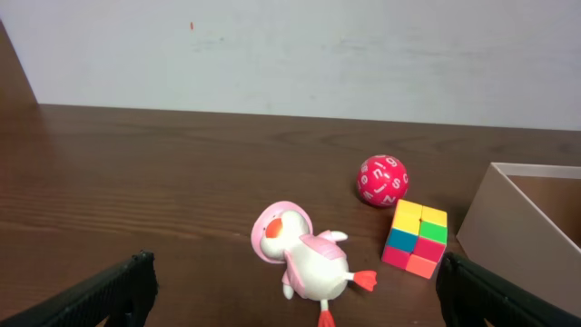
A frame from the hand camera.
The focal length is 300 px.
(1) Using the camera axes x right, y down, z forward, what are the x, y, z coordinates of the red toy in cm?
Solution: (10.5, 1.6, 34.5)
